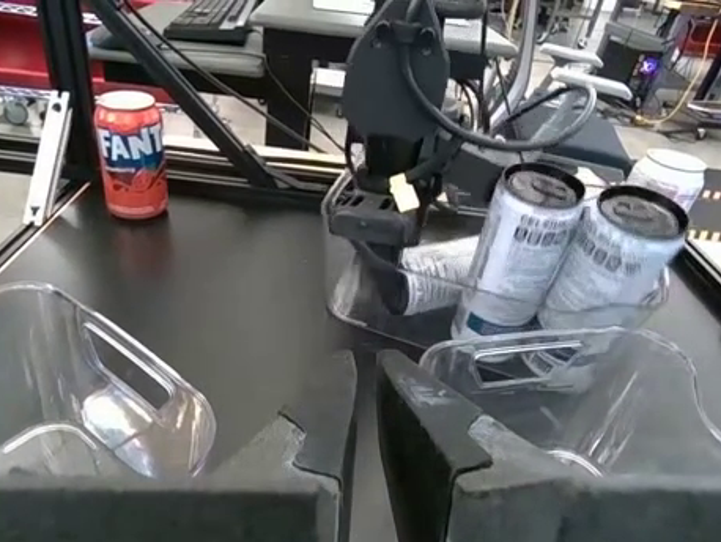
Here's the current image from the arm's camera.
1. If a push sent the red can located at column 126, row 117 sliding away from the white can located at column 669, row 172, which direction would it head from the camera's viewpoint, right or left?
Left.
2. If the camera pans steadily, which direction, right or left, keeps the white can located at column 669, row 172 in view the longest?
Right.
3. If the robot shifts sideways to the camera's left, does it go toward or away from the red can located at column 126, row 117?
Toward.
